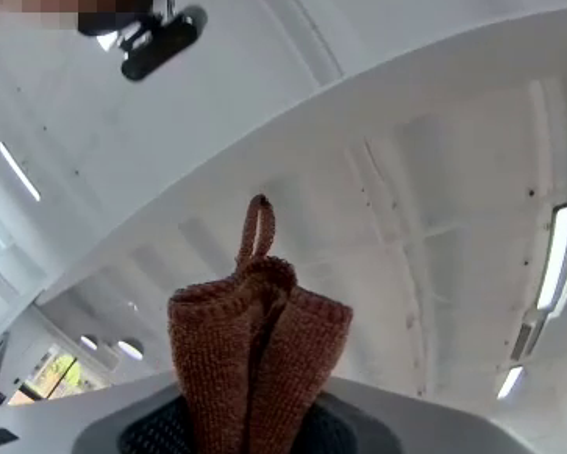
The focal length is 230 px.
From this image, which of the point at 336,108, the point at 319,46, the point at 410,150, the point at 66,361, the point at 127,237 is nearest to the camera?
the point at 336,108

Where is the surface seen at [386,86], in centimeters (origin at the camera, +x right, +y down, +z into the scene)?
(37.0, -49.1, 76.6)

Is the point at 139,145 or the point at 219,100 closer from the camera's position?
the point at 219,100

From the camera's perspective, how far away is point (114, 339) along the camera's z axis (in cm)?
596.4

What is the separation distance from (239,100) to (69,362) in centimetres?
860.1

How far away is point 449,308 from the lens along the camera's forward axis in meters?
2.90

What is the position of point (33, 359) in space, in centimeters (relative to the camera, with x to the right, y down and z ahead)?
(-723.6, 382.4, 390.0)

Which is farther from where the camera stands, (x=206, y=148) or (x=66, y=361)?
(x=66, y=361)

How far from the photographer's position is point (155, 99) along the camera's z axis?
2.44 meters

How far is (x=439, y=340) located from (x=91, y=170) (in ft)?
21.23

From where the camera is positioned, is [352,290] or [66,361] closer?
[352,290]

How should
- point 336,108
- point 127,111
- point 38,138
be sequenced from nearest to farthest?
point 336,108 → point 127,111 → point 38,138

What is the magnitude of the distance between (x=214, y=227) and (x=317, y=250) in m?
1.52

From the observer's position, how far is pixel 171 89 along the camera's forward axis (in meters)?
2.34

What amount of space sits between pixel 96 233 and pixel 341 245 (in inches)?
184.93

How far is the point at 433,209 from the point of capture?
7.493 feet

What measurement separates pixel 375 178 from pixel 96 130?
3848mm

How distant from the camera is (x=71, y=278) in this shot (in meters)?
2.38

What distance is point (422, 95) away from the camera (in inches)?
29.58

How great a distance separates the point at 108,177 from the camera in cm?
322.6

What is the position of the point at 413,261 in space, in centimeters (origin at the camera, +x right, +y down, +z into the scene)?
(152.7, 37.3, 265.6)

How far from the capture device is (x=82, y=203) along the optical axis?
3622mm

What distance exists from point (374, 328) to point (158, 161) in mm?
4101
